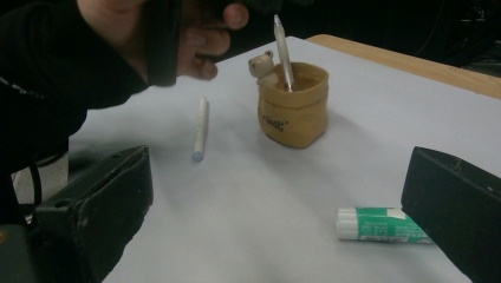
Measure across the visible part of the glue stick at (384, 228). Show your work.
True size ≈ 2.4 cm
Opposite edges: (384, 208), (384, 241)
Apparent size = 241 - 208 = 33 px
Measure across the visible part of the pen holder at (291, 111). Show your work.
True size ≈ 10.1 cm
Opposite edges: (293, 63), (293, 146)
Apparent size = 146 - 63 = 83 px
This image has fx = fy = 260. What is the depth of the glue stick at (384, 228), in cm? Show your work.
Depth = focal length · true size / apparent size = 260 · 2.4 / 33 = 18.9 cm
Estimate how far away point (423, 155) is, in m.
0.077
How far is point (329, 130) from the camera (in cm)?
32.0
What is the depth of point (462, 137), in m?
0.274
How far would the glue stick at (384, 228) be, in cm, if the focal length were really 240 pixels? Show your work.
Depth = focal length · true size / apparent size = 240 · 2.4 / 33 = 17.5 cm
